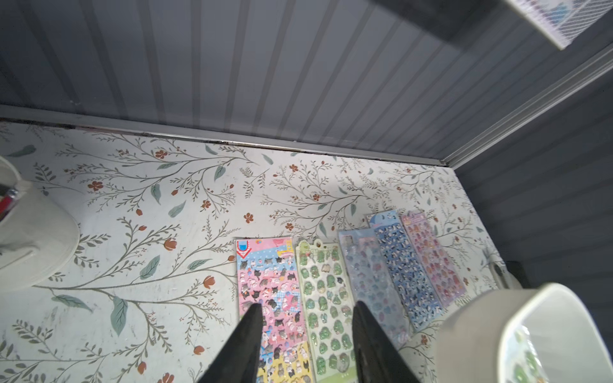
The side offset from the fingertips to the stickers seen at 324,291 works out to 0.031 m right.
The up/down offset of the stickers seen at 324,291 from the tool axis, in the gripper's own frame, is 0.216 m down.
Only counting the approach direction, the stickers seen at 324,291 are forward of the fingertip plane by 0.188 m.
